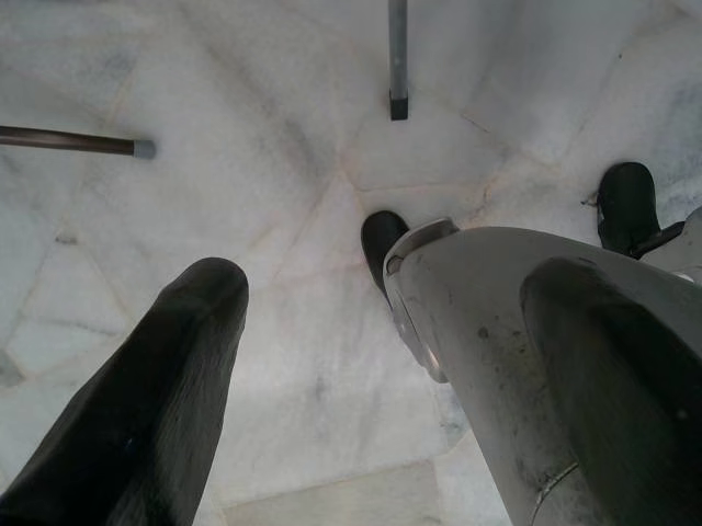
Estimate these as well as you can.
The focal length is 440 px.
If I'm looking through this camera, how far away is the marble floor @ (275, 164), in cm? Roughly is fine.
58 cm from the camera.
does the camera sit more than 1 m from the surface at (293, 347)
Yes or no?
no
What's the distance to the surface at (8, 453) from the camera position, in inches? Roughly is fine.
Somewhere near 27 in.
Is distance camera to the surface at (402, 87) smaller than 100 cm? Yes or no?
yes
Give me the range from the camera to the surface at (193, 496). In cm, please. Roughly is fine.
Somewhere near 7 cm.
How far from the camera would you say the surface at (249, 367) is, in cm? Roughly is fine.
It's roughly 64 cm from the lens.
